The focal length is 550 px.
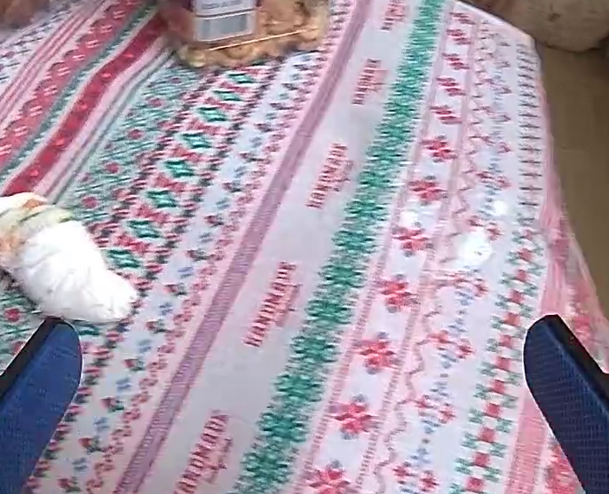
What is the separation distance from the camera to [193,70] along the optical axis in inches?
11.79

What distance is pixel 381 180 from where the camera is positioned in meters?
0.260

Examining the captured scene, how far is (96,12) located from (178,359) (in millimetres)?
229

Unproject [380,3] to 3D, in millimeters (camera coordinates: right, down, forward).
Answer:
(51, -161, 337)

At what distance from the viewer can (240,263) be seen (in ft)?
0.788

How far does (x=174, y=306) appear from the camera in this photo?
227 millimetres

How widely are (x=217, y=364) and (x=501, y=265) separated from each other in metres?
0.136

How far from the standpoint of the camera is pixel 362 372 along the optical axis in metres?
0.216

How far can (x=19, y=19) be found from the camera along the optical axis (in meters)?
0.292

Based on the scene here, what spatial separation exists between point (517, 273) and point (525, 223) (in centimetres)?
2.9

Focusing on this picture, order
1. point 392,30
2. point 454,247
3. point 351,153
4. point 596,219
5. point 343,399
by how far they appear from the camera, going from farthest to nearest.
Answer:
1. point 596,219
2. point 392,30
3. point 351,153
4. point 454,247
5. point 343,399

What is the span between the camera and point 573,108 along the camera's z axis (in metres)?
0.714

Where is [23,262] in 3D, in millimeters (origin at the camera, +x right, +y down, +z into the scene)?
(-113, 9, 200)

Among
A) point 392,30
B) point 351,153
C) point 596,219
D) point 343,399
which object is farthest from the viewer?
point 596,219

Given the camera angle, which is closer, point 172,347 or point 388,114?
point 172,347

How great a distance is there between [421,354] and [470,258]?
2.09 inches

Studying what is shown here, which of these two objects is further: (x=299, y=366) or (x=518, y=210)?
(x=518, y=210)

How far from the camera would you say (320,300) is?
23.1cm

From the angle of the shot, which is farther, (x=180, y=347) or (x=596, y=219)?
(x=596, y=219)

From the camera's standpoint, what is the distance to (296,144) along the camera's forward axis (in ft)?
0.893

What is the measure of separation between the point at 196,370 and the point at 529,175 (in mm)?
199

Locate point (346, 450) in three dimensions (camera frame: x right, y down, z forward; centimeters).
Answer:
(1.6, 7.9, 20.2)

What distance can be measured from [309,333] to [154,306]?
0.066 meters
